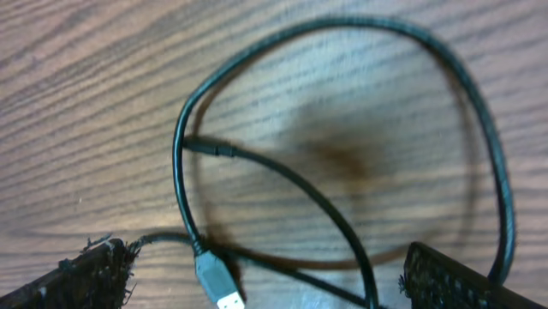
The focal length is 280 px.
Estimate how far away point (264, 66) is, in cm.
13.8
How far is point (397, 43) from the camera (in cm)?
12.5
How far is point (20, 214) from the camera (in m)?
0.178
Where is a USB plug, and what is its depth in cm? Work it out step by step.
Pixel: (214, 275)
Endpoints: (205, 290), (231, 275)
Apparent size = √((231 − 205)² + (290 − 275)²) = 30 px
Actual size ≈ 1.5 cm
Distance = focal length × actual size / apparent size = 280 × 1.5 / 30 = 14.0 cm
